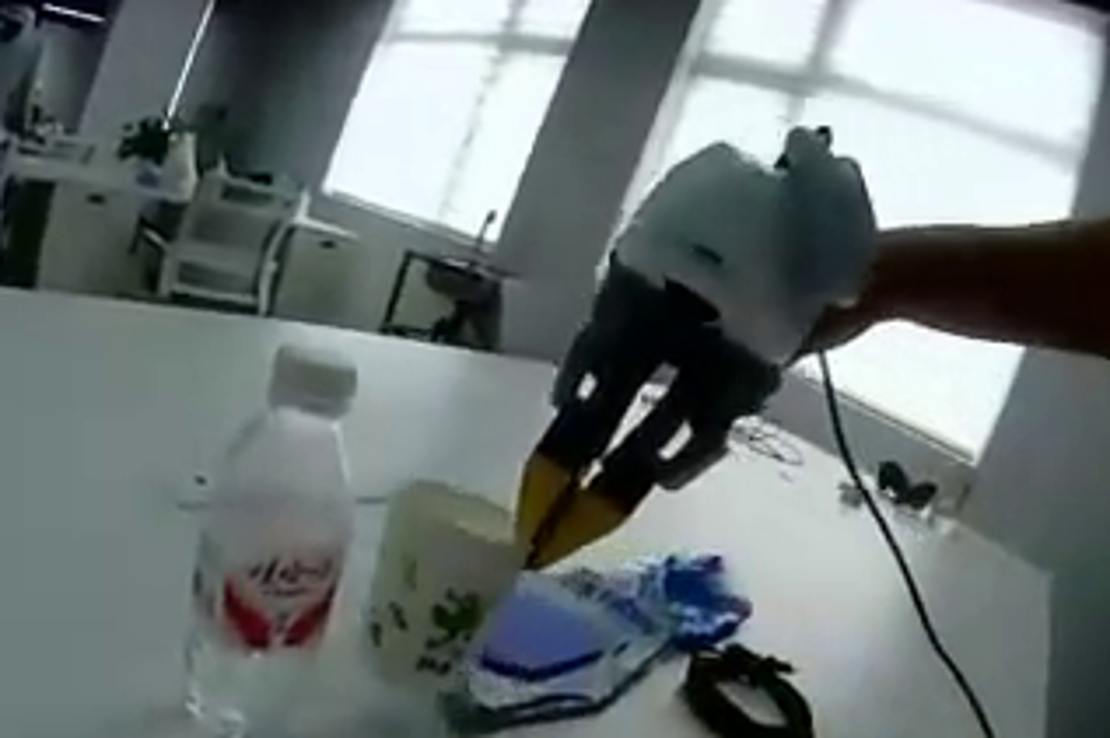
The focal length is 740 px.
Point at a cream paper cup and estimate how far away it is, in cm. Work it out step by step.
Location: (439, 582)
Endpoints: (372, 575), (499, 600)
Size in the image = √((499 - 372)² + (600 - 575)²) = 129 px
Physical size ≈ 5.6 cm
Distance = focal length × physical size / size in the image = 740 × 5.6 / 129 = 32.1 cm
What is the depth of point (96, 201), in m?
2.508
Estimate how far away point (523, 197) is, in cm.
337.6
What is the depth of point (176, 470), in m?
0.514
